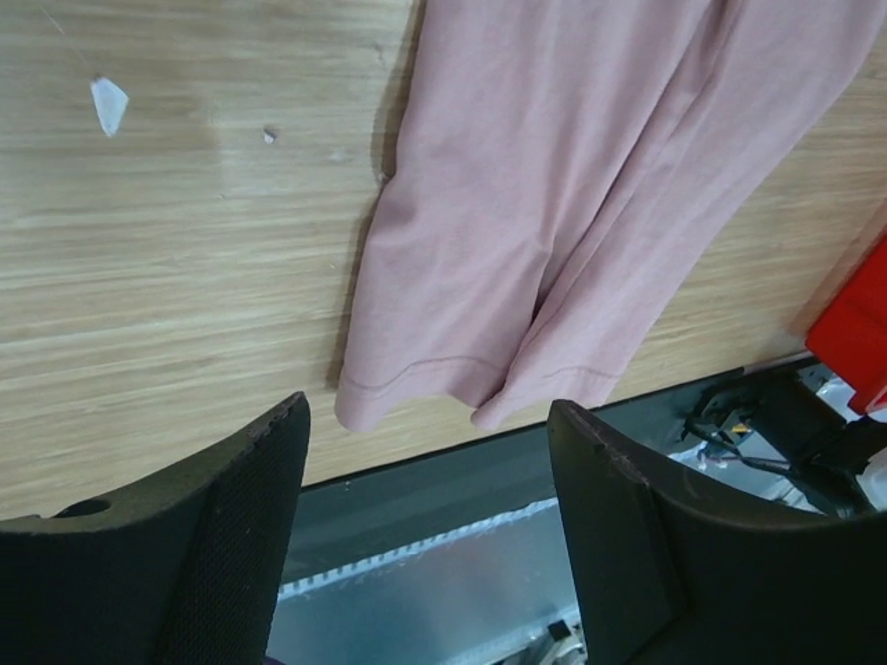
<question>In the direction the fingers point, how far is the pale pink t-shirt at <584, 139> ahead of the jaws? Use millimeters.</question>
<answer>139 millimeters.</answer>
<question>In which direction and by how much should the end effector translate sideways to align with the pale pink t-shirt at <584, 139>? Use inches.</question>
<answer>Right by 2.6 inches.</answer>
